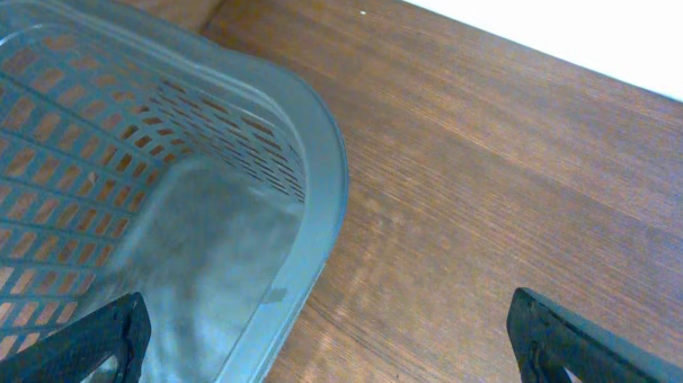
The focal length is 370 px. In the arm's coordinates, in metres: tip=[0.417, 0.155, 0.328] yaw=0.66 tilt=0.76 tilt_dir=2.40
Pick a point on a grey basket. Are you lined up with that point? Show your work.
Grey basket: pixel (108, 95)
Going straight down, the gripper lands at: (376, 294)
Offset right in the image ≈ -0.228 m
Offset up in the image ≈ 0.169 m
Image right, in the arm's axes = (cos(yaw), sin(yaw)) = (cos(0.66), sin(0.66)) = (0.790, 0.613)
Image up, in the arm's axes = (-sin(yaw), cos(yaw)) = (-0.613, 0.790)
Move = offset right × image right + offset up × image up = -0.228 × (0.790, 0.613) + 0.169 × (-0.613, 0.790) = (-0.284, -0.006) m
New position = tip + move = (0.417, 0.155) + (-0.284, -0.006) = (0.133, 0.149) m
Distance to move = √((-0.284)² + (-0.006)²) = 0.284 m
Lined up (within 0.02 m)? 0.284 ≥ 0.02, so no
